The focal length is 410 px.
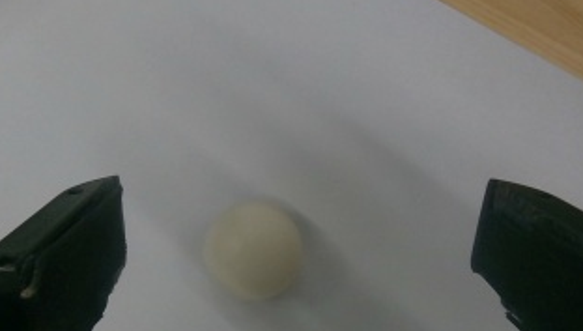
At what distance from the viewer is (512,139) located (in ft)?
0.716

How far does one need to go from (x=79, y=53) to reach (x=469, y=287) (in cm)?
23.7

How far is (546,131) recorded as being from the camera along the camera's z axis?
0.724 ft

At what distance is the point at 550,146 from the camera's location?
21.8 centimetres

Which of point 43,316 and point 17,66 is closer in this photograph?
point 43,316

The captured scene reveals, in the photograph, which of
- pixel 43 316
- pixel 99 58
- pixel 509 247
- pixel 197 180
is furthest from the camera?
pixel 99 58

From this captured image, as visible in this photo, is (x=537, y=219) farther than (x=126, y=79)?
No

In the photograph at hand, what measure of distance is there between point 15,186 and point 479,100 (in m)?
0.245

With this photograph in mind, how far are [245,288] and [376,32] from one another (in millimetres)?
163

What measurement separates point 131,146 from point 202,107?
0.042 metres

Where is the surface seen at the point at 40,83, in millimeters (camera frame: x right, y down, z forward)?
(-139, -46, 214)

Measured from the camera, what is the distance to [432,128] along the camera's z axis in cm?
21.8

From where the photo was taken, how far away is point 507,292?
0.273 ft

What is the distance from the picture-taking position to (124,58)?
22.3 centimetres

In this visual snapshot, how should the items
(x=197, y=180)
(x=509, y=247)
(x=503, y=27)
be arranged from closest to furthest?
1. (x=509, y=247)
2. (x=197, y=180)
3. (x=503, y=27)

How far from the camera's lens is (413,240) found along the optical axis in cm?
19.6

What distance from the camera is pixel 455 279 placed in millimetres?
190

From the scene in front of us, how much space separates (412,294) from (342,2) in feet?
0.549

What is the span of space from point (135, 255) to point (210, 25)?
13.6 cm

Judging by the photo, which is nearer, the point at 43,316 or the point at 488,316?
the point at 43,316

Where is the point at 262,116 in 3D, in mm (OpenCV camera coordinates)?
(-16, -26, 215)

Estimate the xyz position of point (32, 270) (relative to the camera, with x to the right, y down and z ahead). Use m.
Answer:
(-0.038, 0.016, 0.057)

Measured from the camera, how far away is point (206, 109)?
8.46 inches
